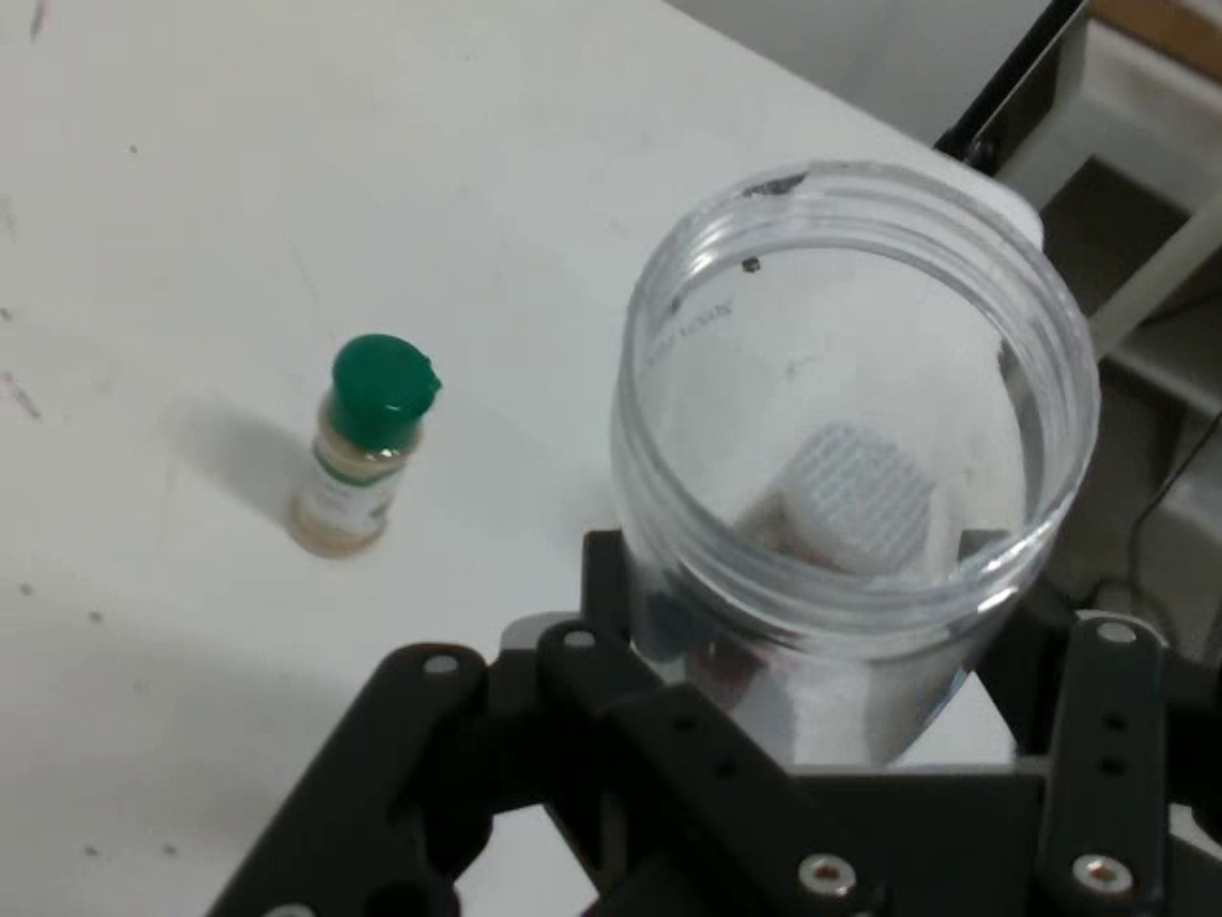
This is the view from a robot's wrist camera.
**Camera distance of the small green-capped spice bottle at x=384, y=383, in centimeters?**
~40 centimeters

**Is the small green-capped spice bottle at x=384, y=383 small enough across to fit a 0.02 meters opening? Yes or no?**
no

